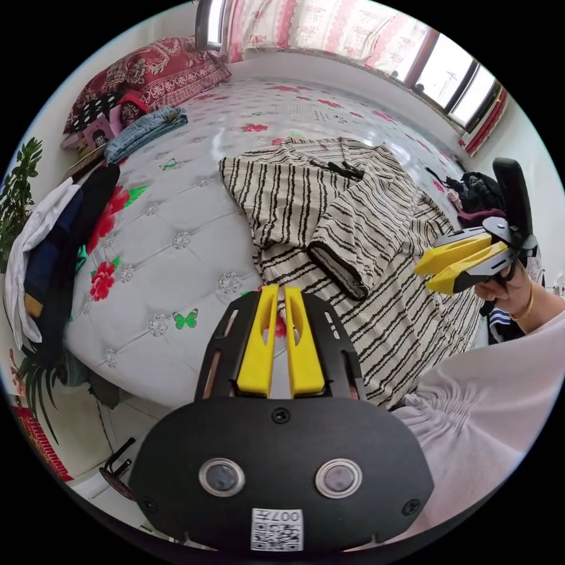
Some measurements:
Operator: How far is the surface at (349, 251) from me, looking through this camera?
Robot: approx. 23.6 centimetres
Operator: Estimate the camera's range to the surface at (179, 155).
Robot: approx. 28.9 centimetres
Operator: depth check: the surface at (406, 382) beyond the surface at (335, 142)? True or false?
Robot: false
Operator: Give the depth of the surface at (394, 258) relative to the camera.
Robot: approx. 25.8 centimetres
Operator: Which is farther from the spot the photo was taken from, the surface at (245, 369) or the surface at (176, 172)?
Robot: the surface at (176, 172)
